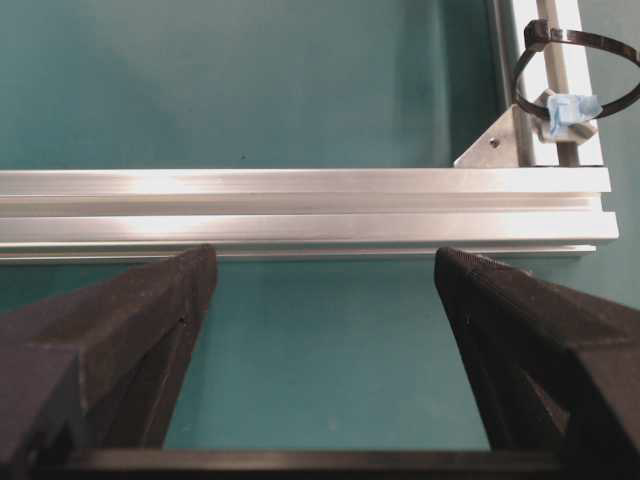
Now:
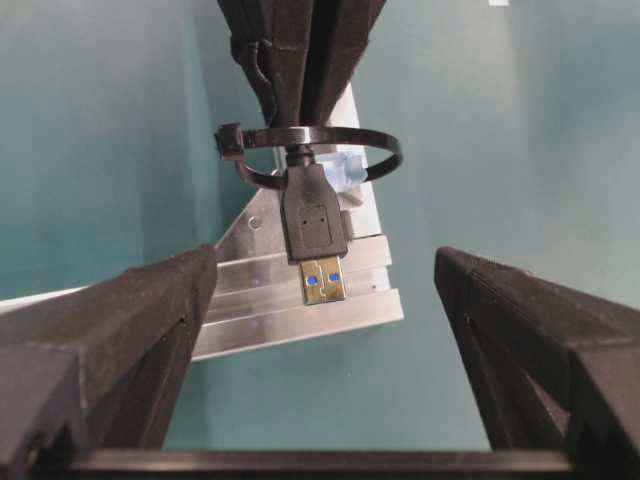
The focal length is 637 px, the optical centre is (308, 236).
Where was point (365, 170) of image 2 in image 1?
[600, 107]
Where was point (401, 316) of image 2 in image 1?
[616, 235]
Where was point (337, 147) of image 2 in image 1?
[570, 89]
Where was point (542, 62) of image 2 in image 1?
out of view
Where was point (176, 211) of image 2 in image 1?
[414, 136]
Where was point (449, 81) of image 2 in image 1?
out of view
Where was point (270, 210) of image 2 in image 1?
[508, 134]
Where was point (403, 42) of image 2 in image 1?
[614, 29]
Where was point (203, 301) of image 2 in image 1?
on the gripper
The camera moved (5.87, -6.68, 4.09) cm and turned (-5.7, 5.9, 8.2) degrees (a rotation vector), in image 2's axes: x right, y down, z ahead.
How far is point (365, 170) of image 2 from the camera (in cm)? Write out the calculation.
Same point in image 1: (600, 107)
Lens distortion: small
Without the rotation = (600, 107) rotated by (5.7, -5.9, -8.2) degrees = (506, 10)
Shift in y = 10 - 170 = -160 px
Pixels from centre = 10 - 236 = -226 px
Depth = (focal length · move down - pixels from centre · move ahead) / shift = (637 · (-6.68) - (-226) · 4.09) / (-160) = (-4255.16 - (-924.34)) / (-160) = -3330.82 / (-160) = 20.8 cm
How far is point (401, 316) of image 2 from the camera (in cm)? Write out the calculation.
Same point in image 1: (616, 235)
Lens distortion: small
Without the rotation = (616, 235) rotated by (5.7, -5.9, -8.2) degrees = (533, 135)
Shift in y = 135 - 316 = -181 px
Pixels from centre = 135 - 236 = -101 px
Depth = (focal length · move down - pixels from centre · move ahead) / shift = (637 · (-6.68) - (-101) · 4.09) / (-181) = (-4255.16 - (-413.09)) / (-181) = -3842.07 / (-181) = 21.2 cm
